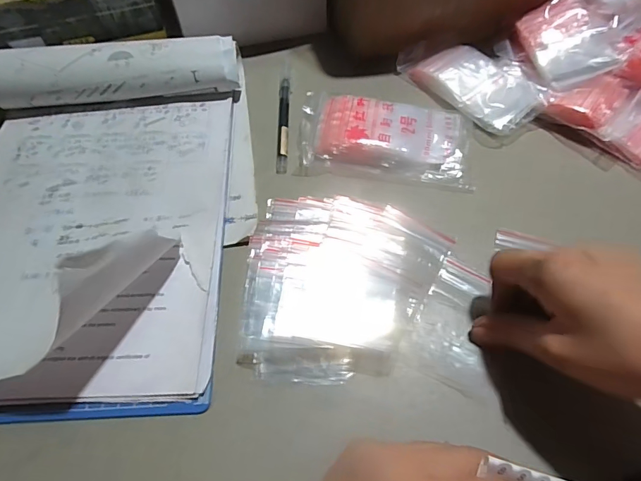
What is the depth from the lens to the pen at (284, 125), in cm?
39.6
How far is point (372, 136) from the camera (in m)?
0.362
